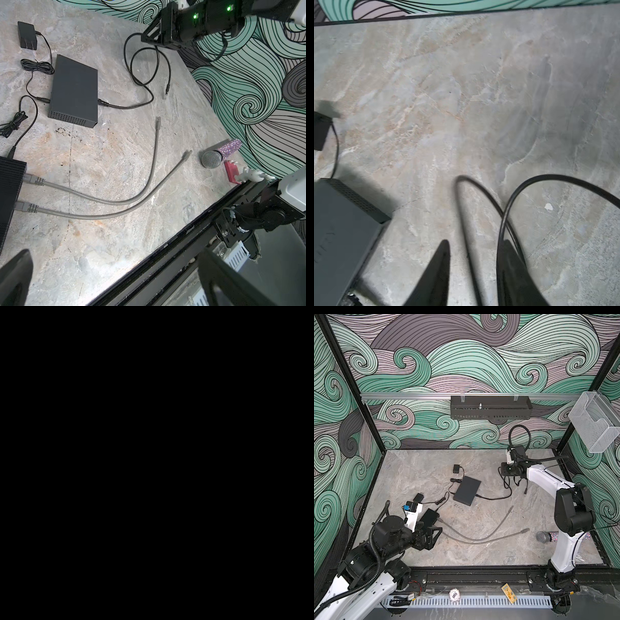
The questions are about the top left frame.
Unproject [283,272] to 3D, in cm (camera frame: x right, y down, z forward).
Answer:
(36.7, 32.5, 58.8)

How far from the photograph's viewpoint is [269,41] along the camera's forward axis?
707mm

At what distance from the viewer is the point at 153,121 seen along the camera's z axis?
521 mm

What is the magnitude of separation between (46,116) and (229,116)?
73.9cm

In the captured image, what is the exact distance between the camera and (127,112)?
1.553 feet

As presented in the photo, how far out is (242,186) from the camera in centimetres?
65.6

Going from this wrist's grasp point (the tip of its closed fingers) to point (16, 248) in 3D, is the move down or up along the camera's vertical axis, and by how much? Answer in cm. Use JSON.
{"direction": "down", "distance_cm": 7.8}

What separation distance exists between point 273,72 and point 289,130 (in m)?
0.199

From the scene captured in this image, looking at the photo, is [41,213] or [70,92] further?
[70,92]

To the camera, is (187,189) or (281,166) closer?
(187,189)

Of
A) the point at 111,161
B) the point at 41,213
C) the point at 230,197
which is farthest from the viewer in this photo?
the point at 230,197

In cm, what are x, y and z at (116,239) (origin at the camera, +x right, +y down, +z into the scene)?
(-7.0, 15.2, 31.2)

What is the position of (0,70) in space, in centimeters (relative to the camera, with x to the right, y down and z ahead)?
(-31.1, -16.1, 29.6)

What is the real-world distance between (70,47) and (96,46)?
9.0 cm

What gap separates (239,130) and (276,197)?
43.6 cm

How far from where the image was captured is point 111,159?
0.378 metres

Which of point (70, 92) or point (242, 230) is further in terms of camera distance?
point (242, 230)

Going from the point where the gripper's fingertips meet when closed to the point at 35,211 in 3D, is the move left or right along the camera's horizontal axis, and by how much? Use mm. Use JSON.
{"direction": "left", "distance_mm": 162}

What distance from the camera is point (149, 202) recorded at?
15.50 inches

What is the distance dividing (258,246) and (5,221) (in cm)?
63.2

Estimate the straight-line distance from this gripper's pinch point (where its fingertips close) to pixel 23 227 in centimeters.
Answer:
22.9

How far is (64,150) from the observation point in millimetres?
316

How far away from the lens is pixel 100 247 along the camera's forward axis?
0.288 m

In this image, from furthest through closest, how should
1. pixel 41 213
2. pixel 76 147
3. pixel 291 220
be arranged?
pixel 291 220
pixel 76 147
pixel 41 213

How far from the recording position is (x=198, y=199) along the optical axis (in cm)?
50.0

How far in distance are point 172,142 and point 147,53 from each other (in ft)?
1.180

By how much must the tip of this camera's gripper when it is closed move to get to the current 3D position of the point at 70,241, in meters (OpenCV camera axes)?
(-0.115, 0.086, 0.170)
